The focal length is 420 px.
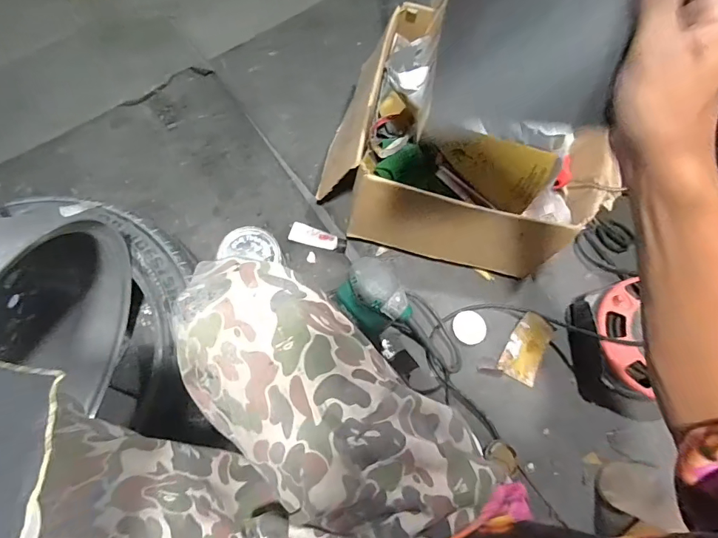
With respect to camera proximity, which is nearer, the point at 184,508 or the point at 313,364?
the point at 313,364

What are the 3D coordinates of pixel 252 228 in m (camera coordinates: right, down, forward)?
(-0.172, -0.066, 0.666)

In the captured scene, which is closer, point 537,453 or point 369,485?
point 369,485

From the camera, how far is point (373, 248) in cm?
83.1

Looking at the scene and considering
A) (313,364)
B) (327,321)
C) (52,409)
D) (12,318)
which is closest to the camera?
(52,409)

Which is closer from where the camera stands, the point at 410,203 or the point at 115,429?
the point at 115,429

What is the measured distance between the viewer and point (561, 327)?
2.635ft

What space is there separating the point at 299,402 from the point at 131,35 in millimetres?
908

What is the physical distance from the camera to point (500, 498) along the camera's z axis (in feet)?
1.320

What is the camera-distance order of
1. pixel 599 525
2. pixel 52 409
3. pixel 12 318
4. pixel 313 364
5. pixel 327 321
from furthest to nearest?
pixel 599 525, pixel 12 318, pixel 327 321, pixel 313 364, pixel 52 409

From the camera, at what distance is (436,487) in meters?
0.370

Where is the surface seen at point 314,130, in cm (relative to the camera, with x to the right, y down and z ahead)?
(-9.3, -28.6, 84.8)

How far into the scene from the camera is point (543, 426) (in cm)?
77.9

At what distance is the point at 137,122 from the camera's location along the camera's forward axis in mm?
808

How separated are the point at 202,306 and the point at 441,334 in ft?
1.784

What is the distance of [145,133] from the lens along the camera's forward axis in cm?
80.9

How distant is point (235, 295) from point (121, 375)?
1.662 feet

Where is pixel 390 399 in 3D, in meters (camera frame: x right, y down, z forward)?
(0.025, 0.109, 0.373)

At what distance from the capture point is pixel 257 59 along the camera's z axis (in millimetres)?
924

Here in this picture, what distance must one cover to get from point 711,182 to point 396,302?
42.9cm

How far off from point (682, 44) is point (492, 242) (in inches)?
18.06

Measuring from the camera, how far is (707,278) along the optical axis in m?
0.309

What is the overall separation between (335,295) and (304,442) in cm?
40.6
